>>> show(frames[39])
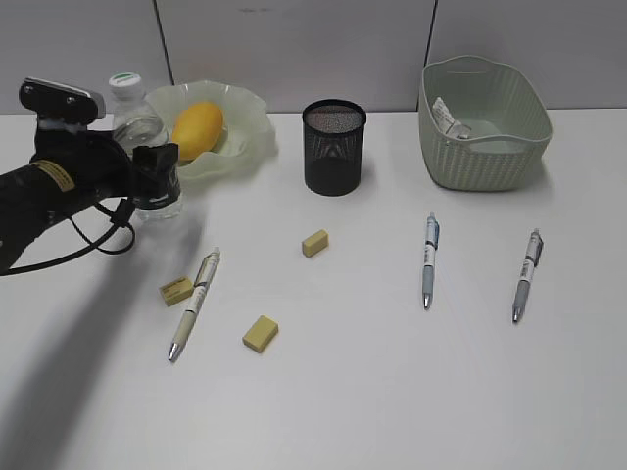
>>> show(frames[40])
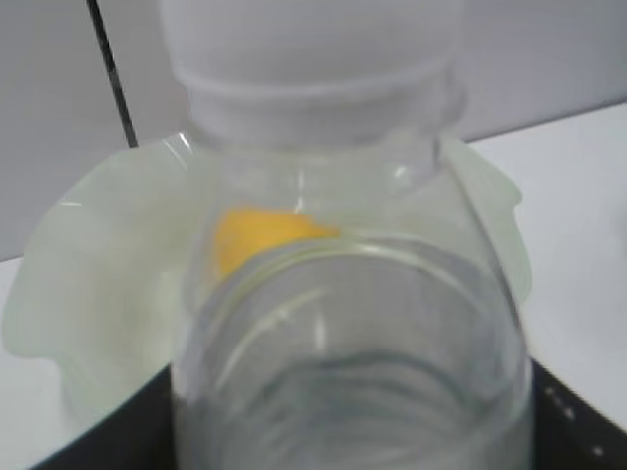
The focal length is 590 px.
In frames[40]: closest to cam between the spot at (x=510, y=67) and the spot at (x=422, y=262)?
Should be the spot at (x=422, y=262).
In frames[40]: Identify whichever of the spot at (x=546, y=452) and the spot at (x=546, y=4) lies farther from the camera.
Looks like the spot at (x=546, y=4).
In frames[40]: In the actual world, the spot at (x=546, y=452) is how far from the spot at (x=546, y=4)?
I'd say 35.8 centimetres.
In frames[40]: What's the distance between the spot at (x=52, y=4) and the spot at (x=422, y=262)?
I'd say 21.1 centimetres.
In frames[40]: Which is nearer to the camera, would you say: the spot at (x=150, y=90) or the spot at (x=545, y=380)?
The closer one is the spot at (x=545, y=380).
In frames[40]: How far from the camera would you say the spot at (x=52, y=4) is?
That's 28.1 centimetres.
